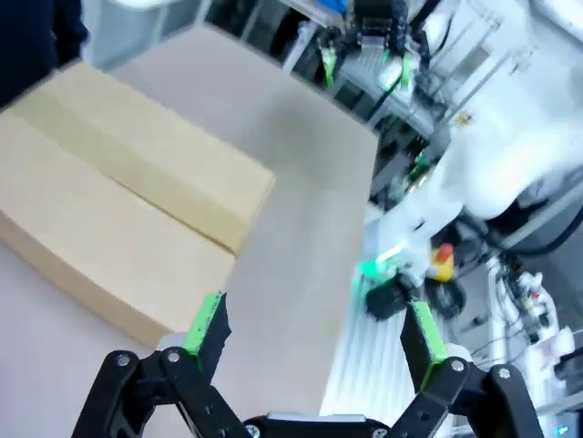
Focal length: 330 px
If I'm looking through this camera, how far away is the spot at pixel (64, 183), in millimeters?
284 mm
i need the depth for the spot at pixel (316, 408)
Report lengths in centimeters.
40.0 cm
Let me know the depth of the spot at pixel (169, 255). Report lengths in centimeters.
30.7 cm
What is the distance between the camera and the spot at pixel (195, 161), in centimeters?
38.4 cm
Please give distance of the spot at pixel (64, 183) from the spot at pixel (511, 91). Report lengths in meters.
1.926 m
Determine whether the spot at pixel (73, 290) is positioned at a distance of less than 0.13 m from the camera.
nope
